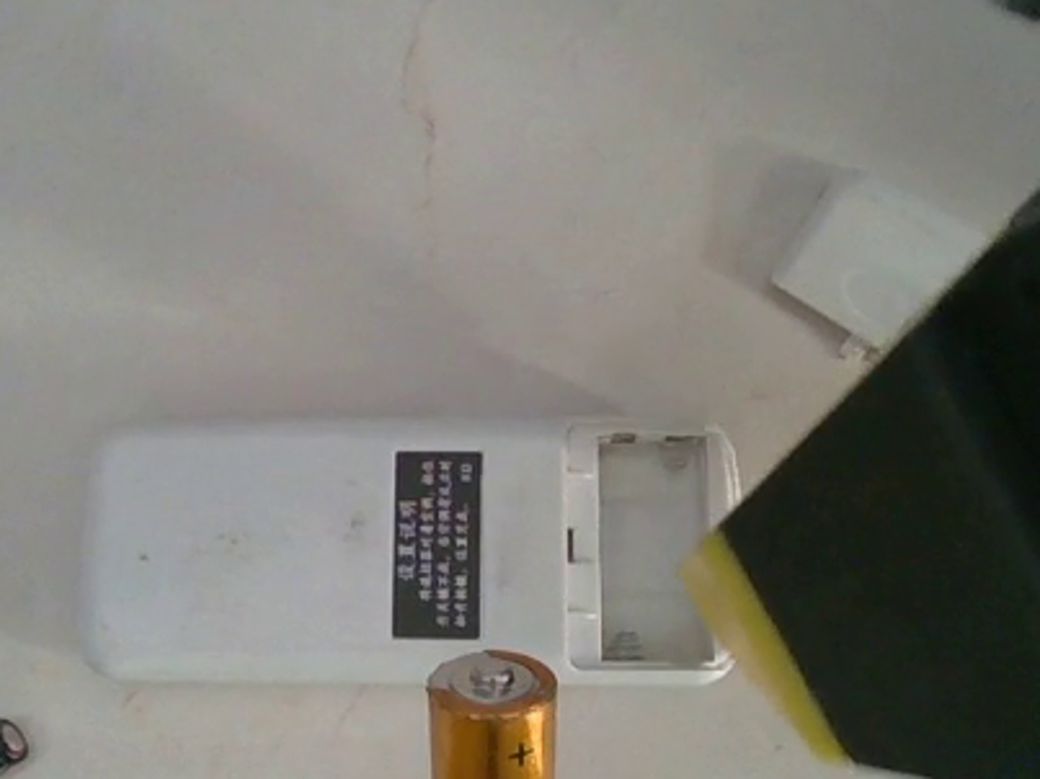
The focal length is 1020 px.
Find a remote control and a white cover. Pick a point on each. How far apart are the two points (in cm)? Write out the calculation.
Remote control: at (298, 553), depth ≈ 20.0 cm
White cover: at (876, 264), depth ≈ 21.9 cm
Gap across the image ≈ 13.6 cm
Depth gap = 21.9 - 20.0 = 1.9 cm
Straight-line distance = √(gap across the image² + depth gap²) = √(13.6² + 1.9²) = 13.7 cm
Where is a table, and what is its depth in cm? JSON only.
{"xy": [166, 135], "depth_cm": 23.6}
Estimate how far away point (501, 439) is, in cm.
20.2
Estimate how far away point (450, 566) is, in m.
0.198
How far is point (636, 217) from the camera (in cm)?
22.8
